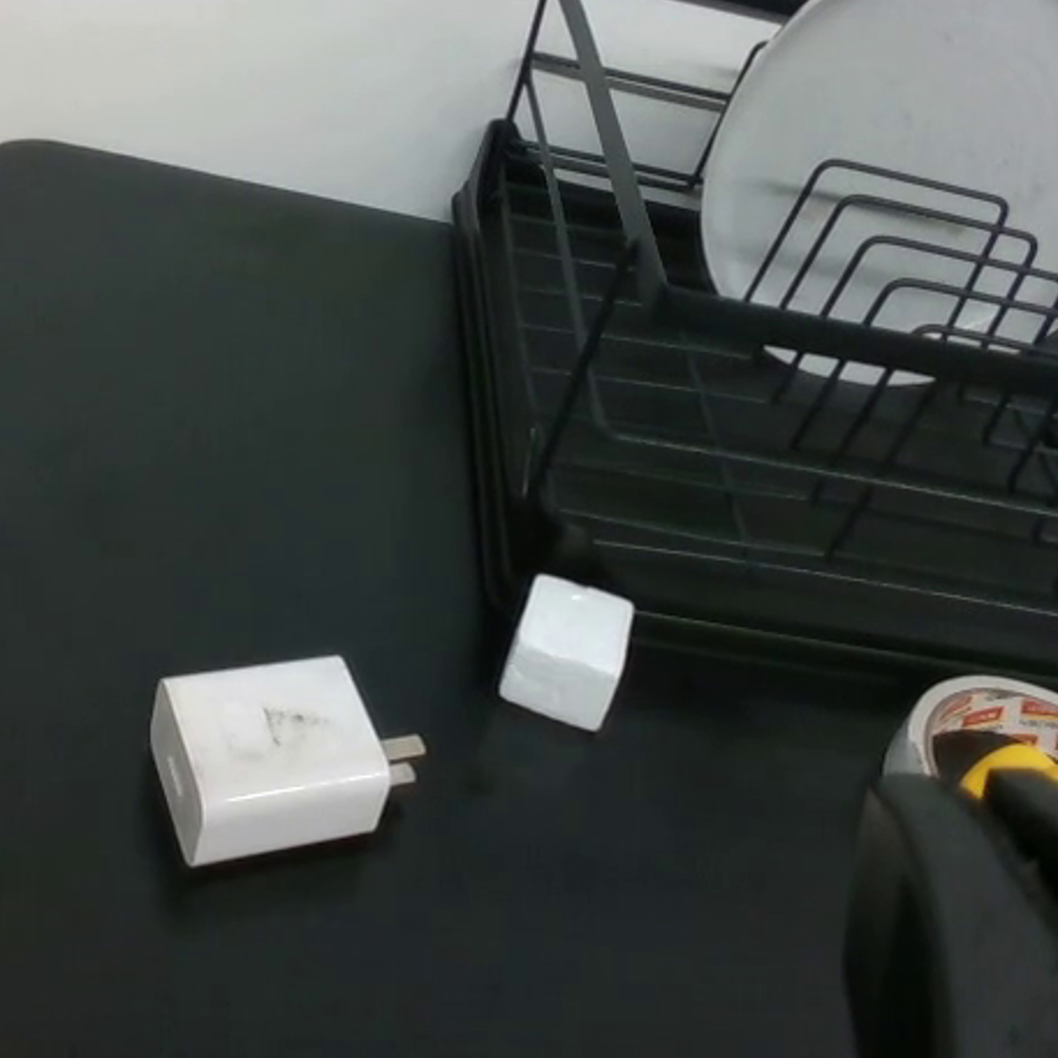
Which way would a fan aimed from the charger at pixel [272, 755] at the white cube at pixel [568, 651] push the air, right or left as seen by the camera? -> Right.
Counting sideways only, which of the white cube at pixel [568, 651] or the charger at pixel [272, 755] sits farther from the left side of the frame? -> The white cube.
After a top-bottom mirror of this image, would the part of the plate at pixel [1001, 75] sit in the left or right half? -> Right.
